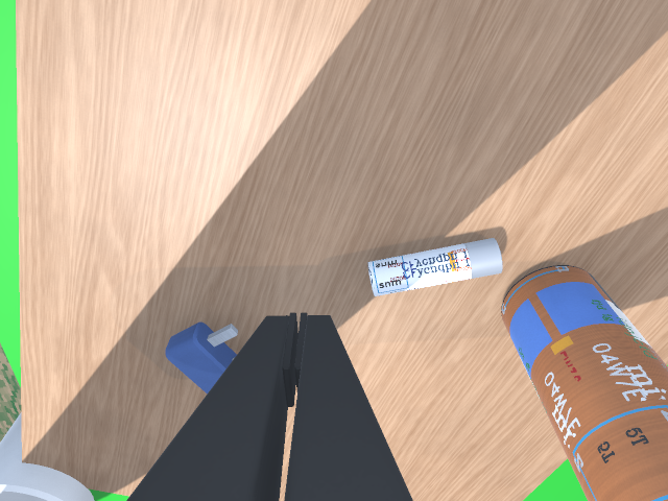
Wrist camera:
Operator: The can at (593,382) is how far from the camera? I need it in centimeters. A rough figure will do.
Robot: About 18 cm.
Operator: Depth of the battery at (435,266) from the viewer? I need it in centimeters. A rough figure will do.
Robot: The depth is 22 cm.
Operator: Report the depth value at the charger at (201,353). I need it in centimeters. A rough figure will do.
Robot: Maybe 25 cm.
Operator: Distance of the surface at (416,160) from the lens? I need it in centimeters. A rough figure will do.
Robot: About 21 cm.
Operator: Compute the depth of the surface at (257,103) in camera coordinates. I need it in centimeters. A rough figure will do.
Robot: Around 20 cm.
